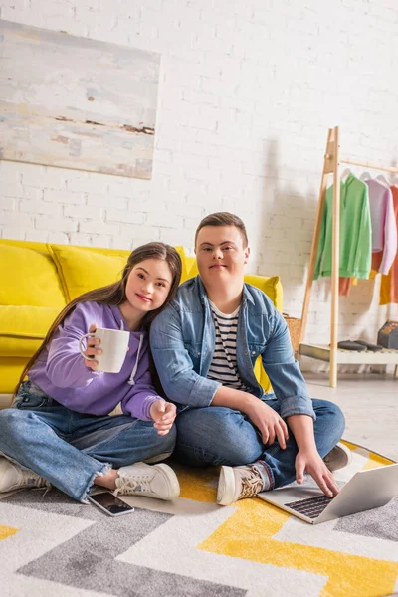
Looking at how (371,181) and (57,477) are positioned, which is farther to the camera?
(371,181)

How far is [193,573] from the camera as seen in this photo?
1.08 m

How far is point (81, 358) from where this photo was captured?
1405 millimetres

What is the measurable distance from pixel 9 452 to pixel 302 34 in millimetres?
3530

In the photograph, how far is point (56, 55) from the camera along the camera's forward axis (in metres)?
3.33

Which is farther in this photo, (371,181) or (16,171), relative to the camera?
(371,181)

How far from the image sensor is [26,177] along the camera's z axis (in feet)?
11.0

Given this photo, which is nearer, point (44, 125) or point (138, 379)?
point (138, 379)

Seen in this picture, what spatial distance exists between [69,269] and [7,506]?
1.59m

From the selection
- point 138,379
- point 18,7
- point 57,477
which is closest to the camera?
point 57,477

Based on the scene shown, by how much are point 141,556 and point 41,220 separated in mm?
2574

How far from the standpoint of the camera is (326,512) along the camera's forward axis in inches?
54.1

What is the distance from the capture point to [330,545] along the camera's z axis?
126cm

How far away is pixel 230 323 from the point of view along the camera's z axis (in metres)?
1.76

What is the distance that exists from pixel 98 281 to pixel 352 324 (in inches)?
88.8

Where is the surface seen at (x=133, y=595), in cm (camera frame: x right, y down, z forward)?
(-11, 49, 99)

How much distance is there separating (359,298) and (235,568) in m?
3.48

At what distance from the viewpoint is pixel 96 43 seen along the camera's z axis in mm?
3408

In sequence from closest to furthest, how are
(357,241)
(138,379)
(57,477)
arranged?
(57,477)
(138,379)
(357,241)

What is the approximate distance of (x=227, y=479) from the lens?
1445mm

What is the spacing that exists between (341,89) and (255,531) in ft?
11.7

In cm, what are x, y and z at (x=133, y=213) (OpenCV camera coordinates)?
(-39, -52, 361)

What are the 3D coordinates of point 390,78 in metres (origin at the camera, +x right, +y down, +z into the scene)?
(1.39, -1.60, 4.31)
